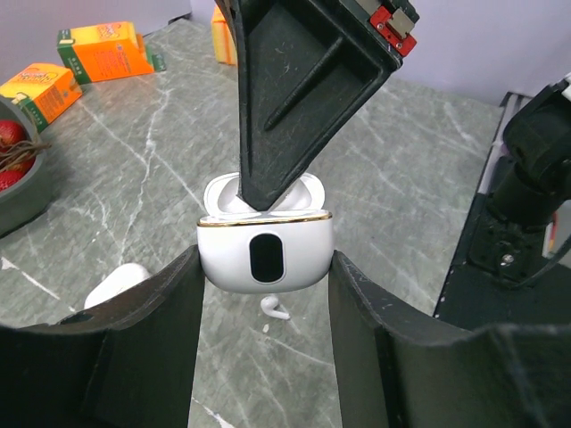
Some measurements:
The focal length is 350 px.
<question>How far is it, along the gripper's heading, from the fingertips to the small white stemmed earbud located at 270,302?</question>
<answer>7.1 centimeters</answer>
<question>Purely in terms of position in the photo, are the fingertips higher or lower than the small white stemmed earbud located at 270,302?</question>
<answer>higher</answer>
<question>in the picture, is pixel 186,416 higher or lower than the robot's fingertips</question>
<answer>lower</answer>
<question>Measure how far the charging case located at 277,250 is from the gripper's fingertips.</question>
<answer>2.2 centimeters</answer>
